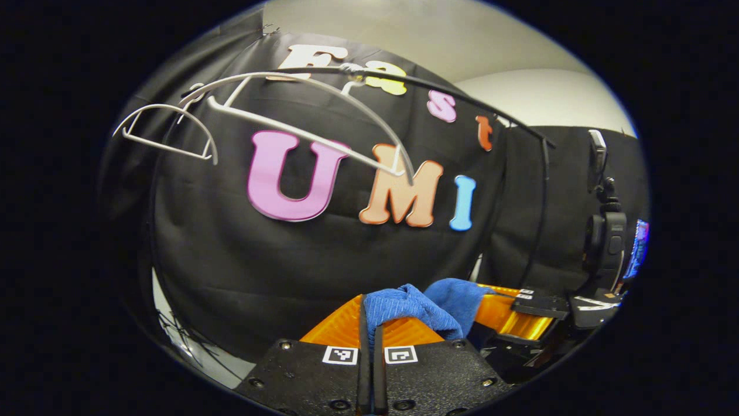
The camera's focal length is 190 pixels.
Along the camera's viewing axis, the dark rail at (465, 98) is 24.1 cm out.
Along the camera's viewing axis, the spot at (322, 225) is 54.8 cm out.
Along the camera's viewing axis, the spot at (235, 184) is 44.0 cm out.
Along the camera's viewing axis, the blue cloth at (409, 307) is 11.2 cm out.
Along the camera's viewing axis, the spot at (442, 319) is 11.1 cm out.
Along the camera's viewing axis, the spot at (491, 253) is 80.7 cm out.
